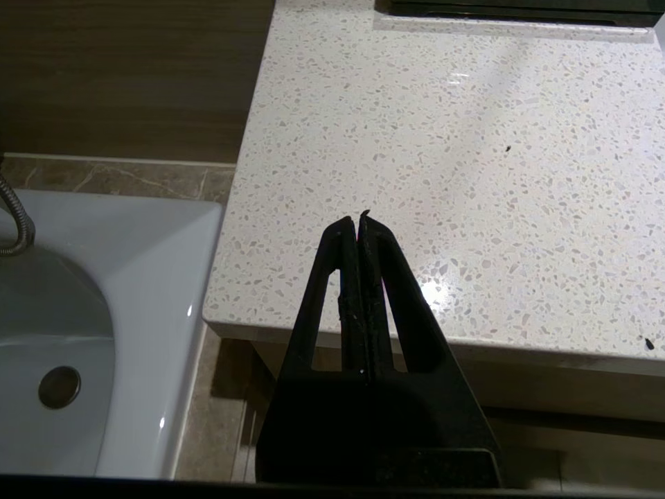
<question>the depth at the spot at pixel [4, 104]?</question>
<answer>About 0.567 m.</answer>
<question>So how far away from us is the spot at pixel [660, 100] in this picture?</question>
<answer>About 0.335 m.</answer>
<question>Could you estimate how far the spot at pixel [663, 358] is from the camera?</question>
<answer>About 0.250 m.</answer>
<question>At what distance from the camera does the spot at pixel [644, 39] appear?</question>
<answer>About 0.366 m.</answer>
<question>Tell me the distance between the camera and the spot at pixel [360, 28].</question>
<answer>About 0.384 m.</answer>
<question>the spot at pixel [639, 226] further than 0.4 m from cam
(Y/N)</question>
<answer>N.</answer>
<question>camera to the spot at pixel [88, 179] distance pls</question>
<answer>About 0.636 m.</answer>
<question>If I drew a straight line from the spot at pixel [660, 100] to the spot at pixel [360, 28], how long would it be?</question>
<answer>About 0.237 m.</answer>
